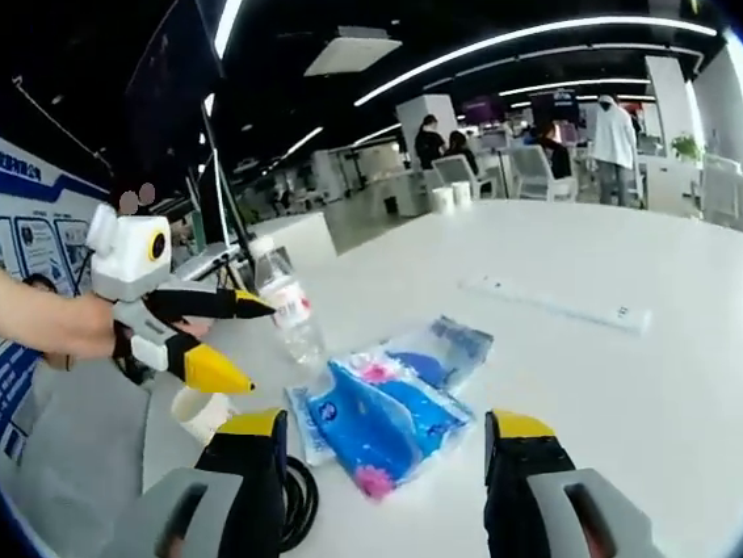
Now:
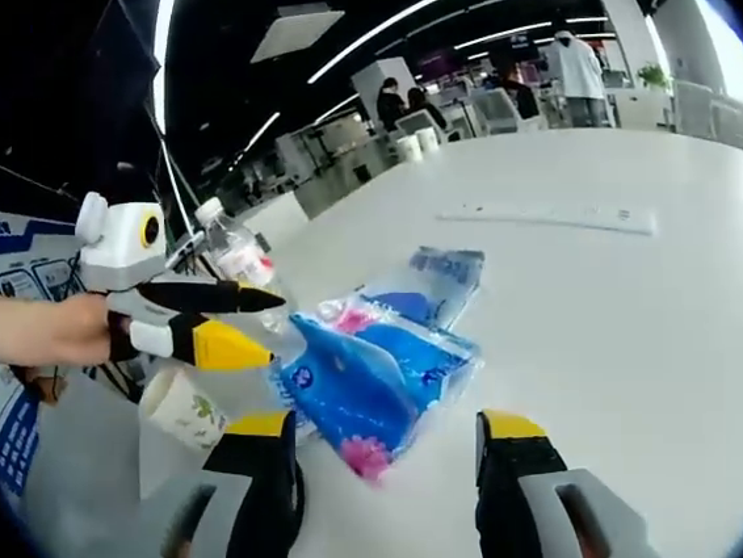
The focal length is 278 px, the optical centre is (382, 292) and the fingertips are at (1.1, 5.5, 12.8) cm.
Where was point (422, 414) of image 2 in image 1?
[425, 458]
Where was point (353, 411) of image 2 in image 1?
[369, 447]
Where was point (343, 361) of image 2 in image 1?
[366, 407]
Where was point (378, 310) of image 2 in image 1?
[399, 368]
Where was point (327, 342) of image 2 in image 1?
[355, 388]
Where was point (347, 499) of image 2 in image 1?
[354, 514]
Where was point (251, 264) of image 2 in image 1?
[292, 303]
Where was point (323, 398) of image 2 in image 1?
[344, 432]
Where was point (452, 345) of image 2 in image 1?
[455, 409]
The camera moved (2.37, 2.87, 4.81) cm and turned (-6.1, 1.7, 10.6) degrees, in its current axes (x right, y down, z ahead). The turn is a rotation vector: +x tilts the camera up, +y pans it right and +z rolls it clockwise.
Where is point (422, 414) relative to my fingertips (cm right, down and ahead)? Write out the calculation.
Same point in image 1: (425, 458)
Lens distortion: too large to triangulate
Depth ≈ 13.2 cm
Right of the camera ≈ 2.0 cm
Down from the camera ≈ 6.3 cm
Offset = (right, down, depth) − fingertips = (2.0, 6.3, 13.2) − (1.1, 5.5, 12.8) = (0.9, 0.8, 0.4) cm
Between the fingers? yes
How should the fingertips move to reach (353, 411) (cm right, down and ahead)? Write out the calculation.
Same point in image 1: (369, 447)
Lens distortion: too large to triangulate
Depth ≈ 16.8 cm
Right of the camera ≈ -1.9 cm
Down from the camera ≈ 7.7 cm
Offset = (right, down, depth) − fingertips = (-1.9, 7.7, 16.8) − (1.1, 5.5, 12.8) = (-3.0, 2.2, 4.0) cm
Between the fingers? no
